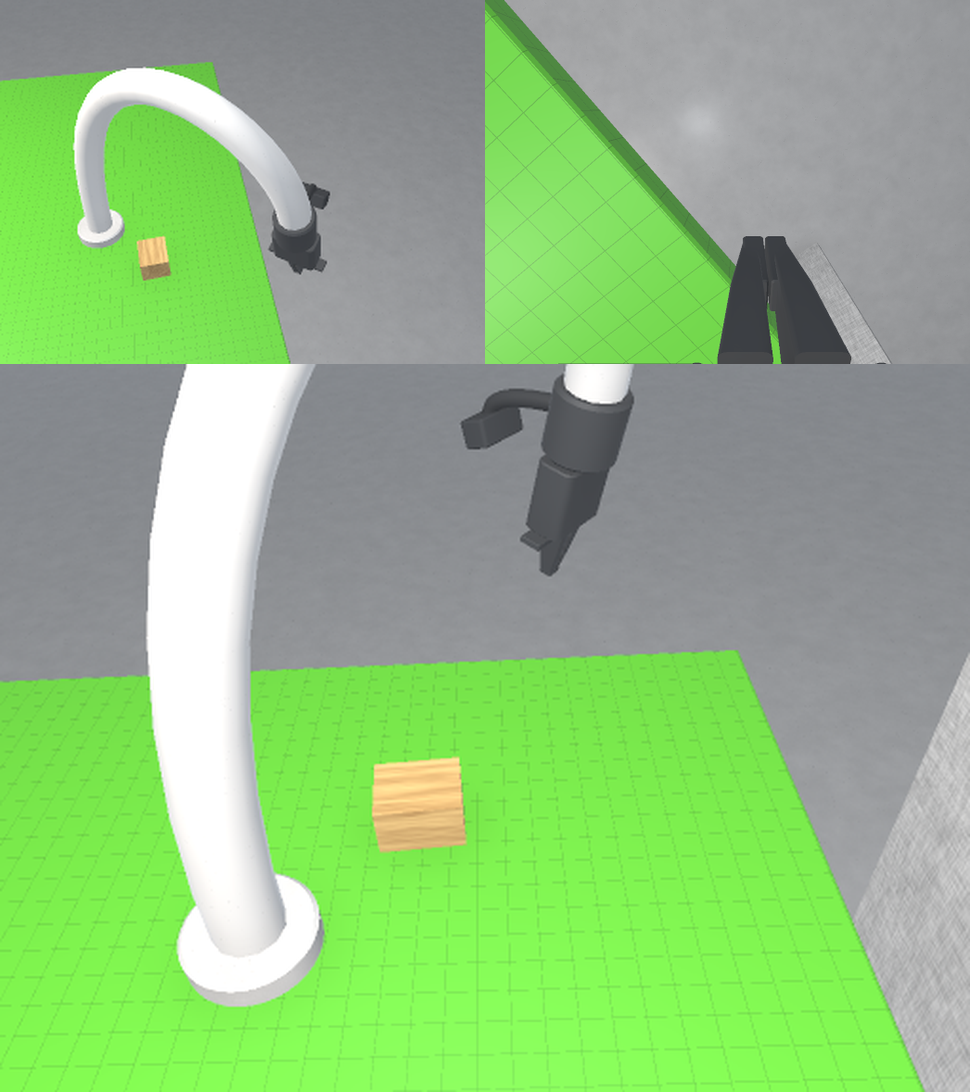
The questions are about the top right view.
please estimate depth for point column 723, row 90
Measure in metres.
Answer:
approximately 0.929 metres
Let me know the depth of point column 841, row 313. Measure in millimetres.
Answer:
approximately 686 millimetres
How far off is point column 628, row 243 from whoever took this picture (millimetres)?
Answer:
approximately 194 millimetres
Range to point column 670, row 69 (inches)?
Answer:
approximately 36.3 inches
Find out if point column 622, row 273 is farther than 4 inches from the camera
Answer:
yes
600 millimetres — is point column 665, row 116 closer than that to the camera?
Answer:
no
